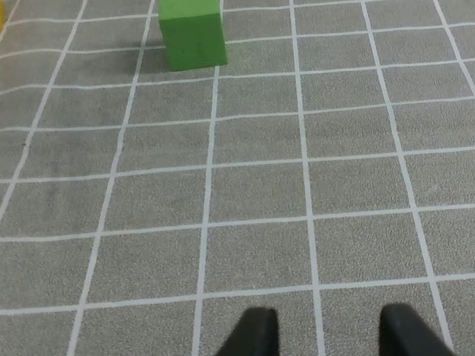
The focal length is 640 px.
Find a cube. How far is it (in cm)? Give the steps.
Pixel: (193, 26)
Edge pixels: (161, 32), (222, 24)
Size in pixels = √((222 - 161)² + (32 - 24)²) = 62 px
Actual size ≈ 3.3 cm
Distance = focal length × actual size / size in pixels = 640 × 3.3 / 62 = 34.1 cm
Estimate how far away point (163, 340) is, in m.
0.247
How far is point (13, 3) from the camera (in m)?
0.443
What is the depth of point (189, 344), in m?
0.245
